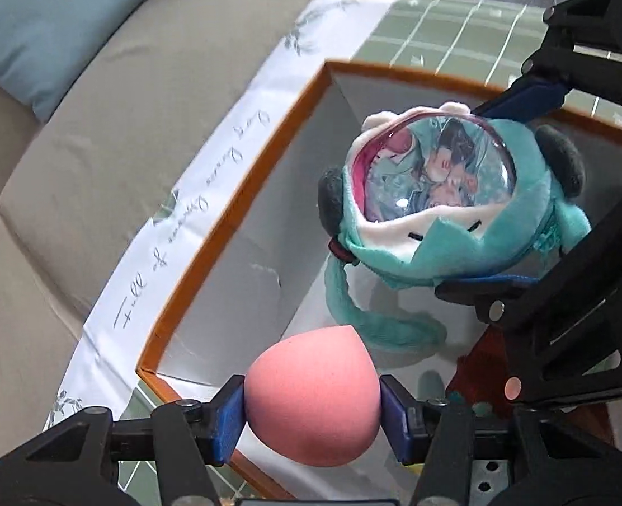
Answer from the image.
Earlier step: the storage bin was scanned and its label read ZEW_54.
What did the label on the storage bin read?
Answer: ZEW_54
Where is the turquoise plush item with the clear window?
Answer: In the orange-rimmed white box
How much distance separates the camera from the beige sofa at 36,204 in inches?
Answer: 22.5 in
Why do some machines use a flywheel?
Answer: A flywheel stores rotational energy and helps keep the machine's speed steady.
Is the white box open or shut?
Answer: The box is open at the top.
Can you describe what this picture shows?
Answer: A black gripper holds a pink teardrop-shaped sponge over a box with a turquoise plush item in it, beside a beige sofa.
